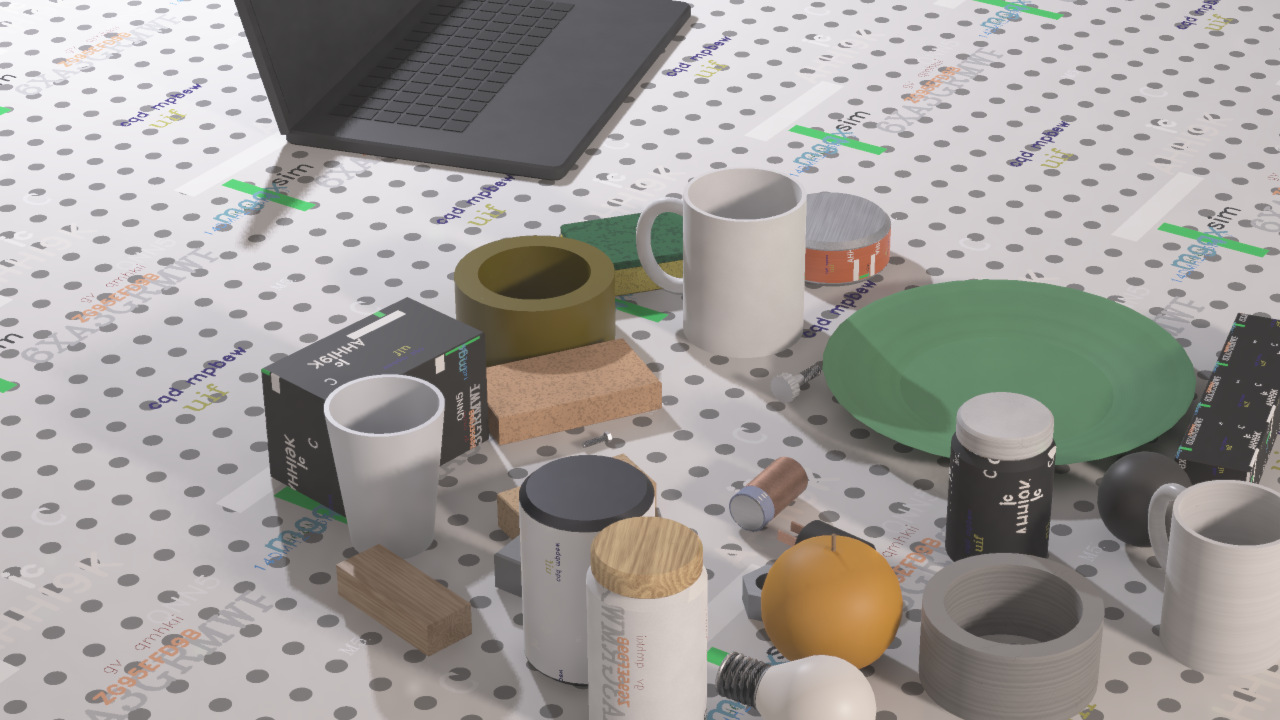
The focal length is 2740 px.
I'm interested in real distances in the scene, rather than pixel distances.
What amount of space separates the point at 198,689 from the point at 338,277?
0.480 meters

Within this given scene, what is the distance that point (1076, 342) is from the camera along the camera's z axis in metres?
1.831

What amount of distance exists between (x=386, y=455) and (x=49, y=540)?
0.226 m

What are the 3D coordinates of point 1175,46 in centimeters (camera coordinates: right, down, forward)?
(44.3, -26.0, 227.1)

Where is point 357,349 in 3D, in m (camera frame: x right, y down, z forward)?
(-0.174, -0.006, 1.685)

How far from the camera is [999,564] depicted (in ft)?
5.029

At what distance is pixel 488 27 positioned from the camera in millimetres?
2282

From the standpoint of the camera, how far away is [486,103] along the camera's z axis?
215.2 cm

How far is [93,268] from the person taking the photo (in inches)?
76.63

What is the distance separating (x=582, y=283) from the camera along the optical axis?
186.4 cm

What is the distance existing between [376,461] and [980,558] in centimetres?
35.0

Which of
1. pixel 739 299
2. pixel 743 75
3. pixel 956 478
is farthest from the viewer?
pixel 743 75

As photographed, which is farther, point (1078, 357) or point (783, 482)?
point (1078, 357)

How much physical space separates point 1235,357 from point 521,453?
460 mm

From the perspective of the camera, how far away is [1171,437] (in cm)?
173.9

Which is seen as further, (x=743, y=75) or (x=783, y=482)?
(x=743, y=75)

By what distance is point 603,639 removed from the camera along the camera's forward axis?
1429mm
